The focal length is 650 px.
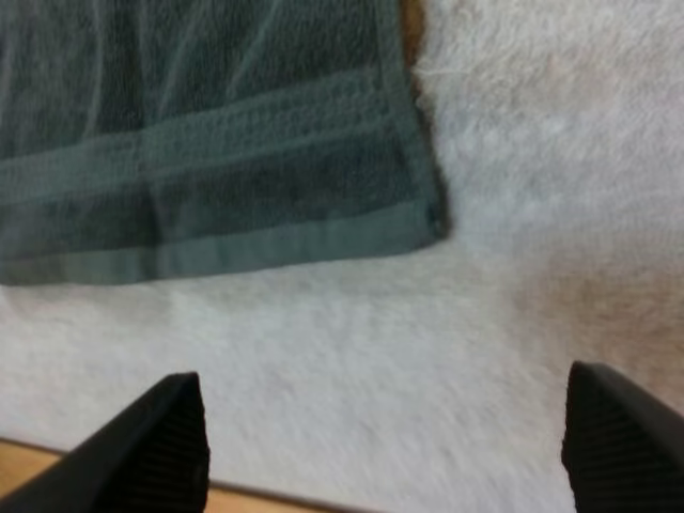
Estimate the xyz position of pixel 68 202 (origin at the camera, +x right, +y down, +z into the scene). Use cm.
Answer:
(-14.6, -3.3, 34.1)

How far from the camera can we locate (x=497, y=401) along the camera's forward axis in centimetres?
24.2

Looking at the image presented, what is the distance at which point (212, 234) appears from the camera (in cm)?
30.1

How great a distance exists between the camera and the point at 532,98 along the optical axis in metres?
0.229

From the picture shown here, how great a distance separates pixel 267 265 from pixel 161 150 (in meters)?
0.076

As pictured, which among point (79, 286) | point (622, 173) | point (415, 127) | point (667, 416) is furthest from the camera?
point (79, 286)

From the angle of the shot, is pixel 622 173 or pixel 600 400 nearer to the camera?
pixel 600 400

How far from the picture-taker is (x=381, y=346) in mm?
264

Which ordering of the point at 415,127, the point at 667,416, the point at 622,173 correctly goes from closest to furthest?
the point at 667,416
the point at 622,173
the point at 415,127

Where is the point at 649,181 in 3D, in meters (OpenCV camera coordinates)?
(0.097, -0.028, 0.213)

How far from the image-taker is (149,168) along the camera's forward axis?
30.9 cm

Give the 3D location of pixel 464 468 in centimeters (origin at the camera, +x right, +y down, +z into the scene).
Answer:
(4.4, 7.7, 25.0)

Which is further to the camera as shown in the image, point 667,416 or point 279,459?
point 279,459

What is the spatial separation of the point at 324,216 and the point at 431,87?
0.067 meters

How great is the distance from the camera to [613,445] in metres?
0.092

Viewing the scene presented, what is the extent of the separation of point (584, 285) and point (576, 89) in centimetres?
6.7

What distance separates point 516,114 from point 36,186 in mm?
261

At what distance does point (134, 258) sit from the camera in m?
0.324

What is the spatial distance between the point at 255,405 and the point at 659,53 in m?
0.213

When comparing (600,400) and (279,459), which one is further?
(279,459)

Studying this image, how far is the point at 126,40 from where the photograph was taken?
317mm

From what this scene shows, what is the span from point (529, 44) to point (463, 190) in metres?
0.055

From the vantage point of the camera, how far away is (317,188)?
270 millimetres
